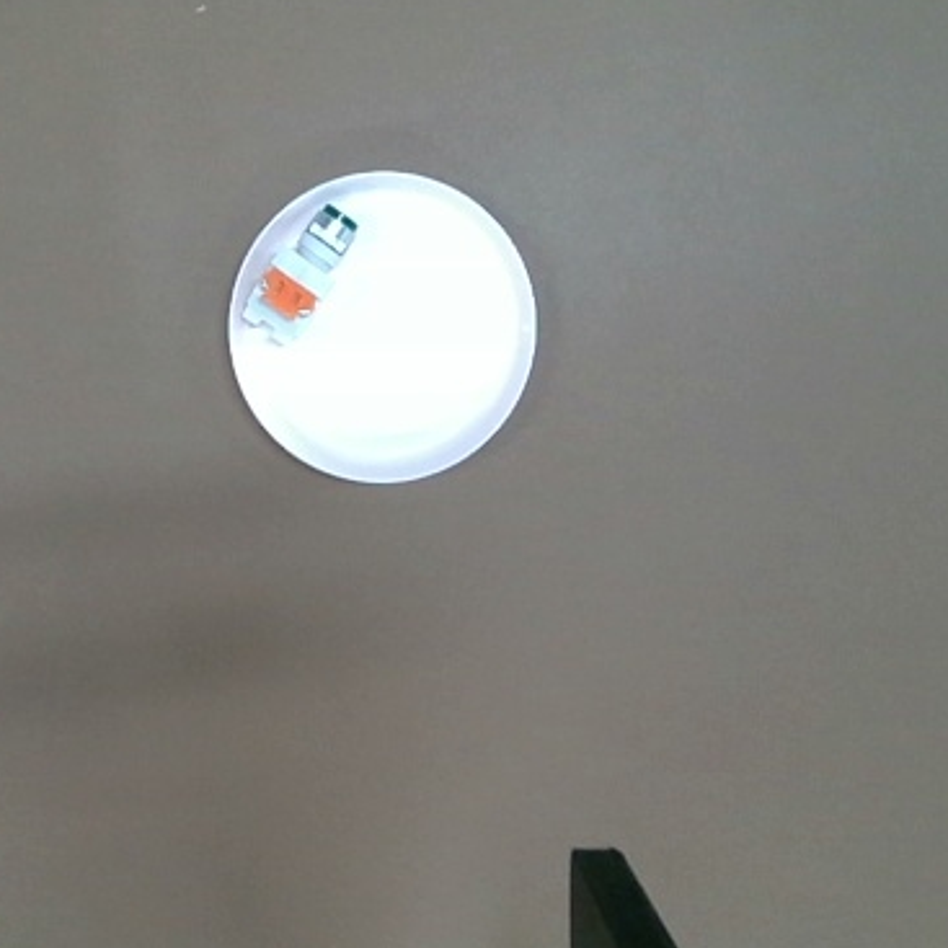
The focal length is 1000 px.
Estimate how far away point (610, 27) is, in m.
0.583
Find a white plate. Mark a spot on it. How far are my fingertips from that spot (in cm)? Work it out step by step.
Where the fingertips would meet: pixel (275, 871), depth ~ 16.4 cm
White plate: pixel (406, 368), depth ~ 61.3 cm
Forward = object depth - fingertip depth = 61.3 - 16.4 = 44.9 cm
Right of the fingertips ~ 5.1 cm
Down from the fingertips ~ -14.5 cm
Distance = sqrt(forward**2 + right**2 + down**2) = sqrt(44.9**2 + 5.1**2 + (-14.5)**2) = 47.5 cm
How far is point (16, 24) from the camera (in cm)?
58.8
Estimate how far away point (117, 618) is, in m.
0.650
